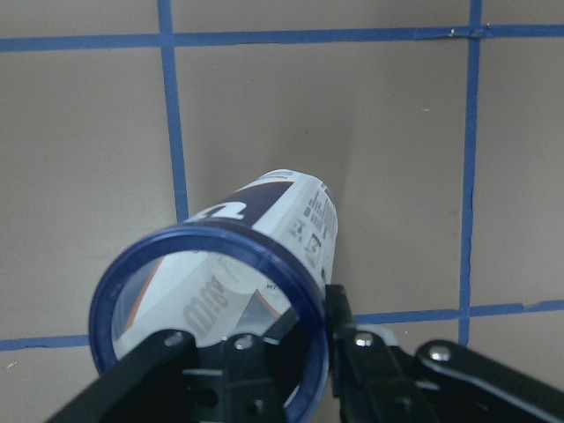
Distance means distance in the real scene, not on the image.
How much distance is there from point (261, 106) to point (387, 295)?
193mm

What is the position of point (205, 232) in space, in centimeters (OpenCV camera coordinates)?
(-2.6, 0.7, 13.0)

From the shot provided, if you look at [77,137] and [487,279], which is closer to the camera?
[77,137]

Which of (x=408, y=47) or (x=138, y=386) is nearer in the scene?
(x=138, y=386)

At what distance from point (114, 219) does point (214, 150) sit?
0.323 ft

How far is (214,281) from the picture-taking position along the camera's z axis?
18.9cm

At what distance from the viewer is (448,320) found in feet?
1.20

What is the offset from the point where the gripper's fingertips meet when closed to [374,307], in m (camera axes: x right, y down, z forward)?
(0.062, 0.047, 0.201)

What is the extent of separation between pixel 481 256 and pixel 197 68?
0.28 meters

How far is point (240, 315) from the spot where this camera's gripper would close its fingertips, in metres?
0.05

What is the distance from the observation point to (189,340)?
109 millimetres

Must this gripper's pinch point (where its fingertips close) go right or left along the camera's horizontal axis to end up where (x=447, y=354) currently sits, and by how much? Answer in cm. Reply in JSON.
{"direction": "right", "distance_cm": 2.9}

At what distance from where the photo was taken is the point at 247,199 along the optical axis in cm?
18.6

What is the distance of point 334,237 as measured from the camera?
26.4 cm

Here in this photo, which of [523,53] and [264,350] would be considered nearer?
[264,350]

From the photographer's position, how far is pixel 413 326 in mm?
366

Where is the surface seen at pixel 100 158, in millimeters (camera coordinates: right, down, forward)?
(-148, -41, 323)

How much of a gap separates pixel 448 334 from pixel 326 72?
251 mm

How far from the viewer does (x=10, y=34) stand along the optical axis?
30.4cm

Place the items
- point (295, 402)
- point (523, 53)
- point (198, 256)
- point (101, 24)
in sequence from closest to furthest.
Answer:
point (295, 402), point (198, 256), point (101, 24), point (523, 53)

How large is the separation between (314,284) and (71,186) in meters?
0.27

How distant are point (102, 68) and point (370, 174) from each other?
0.23m

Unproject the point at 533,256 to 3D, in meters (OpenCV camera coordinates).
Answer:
(0.216, 0.042, 0.364)

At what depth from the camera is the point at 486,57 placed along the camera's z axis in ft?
1.09

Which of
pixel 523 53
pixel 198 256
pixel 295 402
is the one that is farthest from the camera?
pixel 523 53

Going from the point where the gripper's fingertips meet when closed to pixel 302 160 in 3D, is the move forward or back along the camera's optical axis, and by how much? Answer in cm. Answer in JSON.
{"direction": "forward", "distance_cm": 17.6}

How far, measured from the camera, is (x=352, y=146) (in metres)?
0.34
